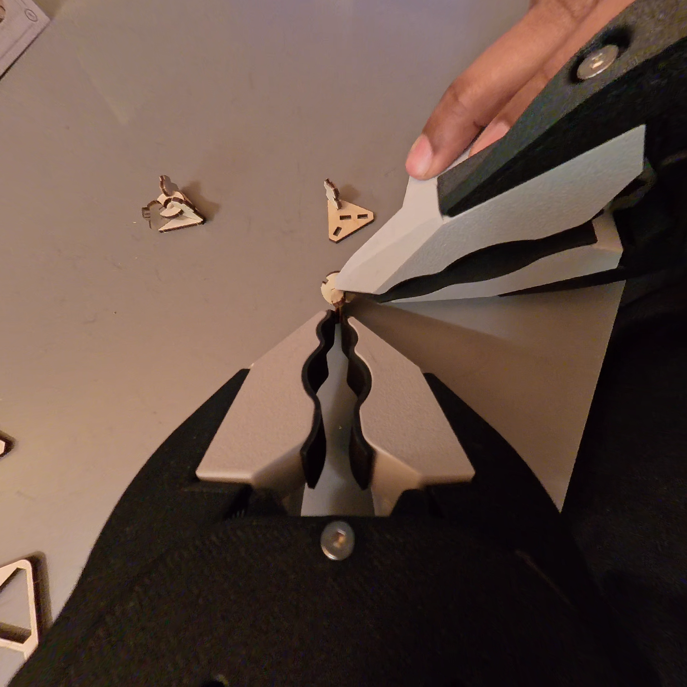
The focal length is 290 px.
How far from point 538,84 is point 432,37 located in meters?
0.203

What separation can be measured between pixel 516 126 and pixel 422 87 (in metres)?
0.179

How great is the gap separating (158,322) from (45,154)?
0.157m

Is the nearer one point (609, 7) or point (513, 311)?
point (609, 7)

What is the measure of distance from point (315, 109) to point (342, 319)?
16.0cm

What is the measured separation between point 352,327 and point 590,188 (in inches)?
3.20

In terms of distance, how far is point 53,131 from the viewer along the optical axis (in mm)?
200

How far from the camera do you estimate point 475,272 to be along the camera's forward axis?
0.374 feet

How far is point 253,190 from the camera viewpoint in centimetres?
18.1

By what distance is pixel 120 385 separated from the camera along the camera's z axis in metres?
0.155

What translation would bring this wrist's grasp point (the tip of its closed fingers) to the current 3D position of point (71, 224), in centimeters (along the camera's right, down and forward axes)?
(-17.1, -6.1, 2.9)

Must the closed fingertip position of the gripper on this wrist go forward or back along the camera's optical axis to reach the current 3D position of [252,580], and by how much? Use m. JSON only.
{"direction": "back", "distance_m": 0.107}

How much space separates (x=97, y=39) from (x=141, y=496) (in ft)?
1.117

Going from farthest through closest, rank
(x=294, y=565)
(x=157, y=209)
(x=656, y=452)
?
(x=157, y=209), (x=656, y=452), (x=294, y=565)

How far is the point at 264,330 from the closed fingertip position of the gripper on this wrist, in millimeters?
44

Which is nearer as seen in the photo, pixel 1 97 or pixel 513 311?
pixel 513 311

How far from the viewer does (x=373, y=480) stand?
0.073 meters

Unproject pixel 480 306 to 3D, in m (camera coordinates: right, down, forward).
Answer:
(0.074, -0.020, 0.155)

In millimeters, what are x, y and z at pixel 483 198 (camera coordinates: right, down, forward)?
(36, -37, 74)

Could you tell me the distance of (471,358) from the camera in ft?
0.488

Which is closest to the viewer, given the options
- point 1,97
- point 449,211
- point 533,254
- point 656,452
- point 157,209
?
point 449,211

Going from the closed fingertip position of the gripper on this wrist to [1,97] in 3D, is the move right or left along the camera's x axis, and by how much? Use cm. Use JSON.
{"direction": "left", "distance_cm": 24.9}

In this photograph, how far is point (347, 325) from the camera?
12.3cm

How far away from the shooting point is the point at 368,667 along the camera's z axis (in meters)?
0.038

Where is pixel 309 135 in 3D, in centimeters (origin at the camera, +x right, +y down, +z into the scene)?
(-2.2, -13.6, 18.8)

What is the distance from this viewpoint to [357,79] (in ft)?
0.647
